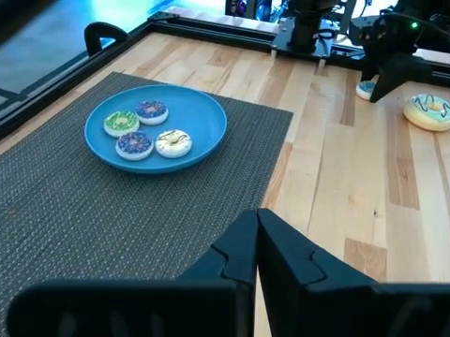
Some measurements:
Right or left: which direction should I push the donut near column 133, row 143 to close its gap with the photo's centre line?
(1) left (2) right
(2)
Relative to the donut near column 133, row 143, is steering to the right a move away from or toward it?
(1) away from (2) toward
(1)
